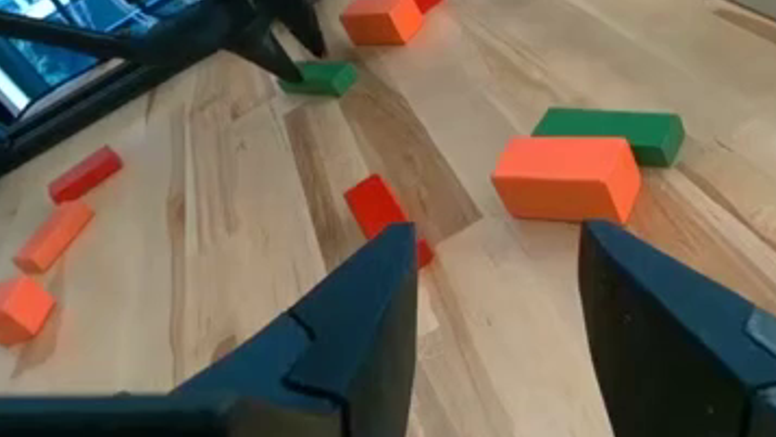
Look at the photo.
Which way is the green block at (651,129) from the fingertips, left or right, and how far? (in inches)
4 inches right
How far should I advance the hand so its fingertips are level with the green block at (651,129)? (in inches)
9 inches
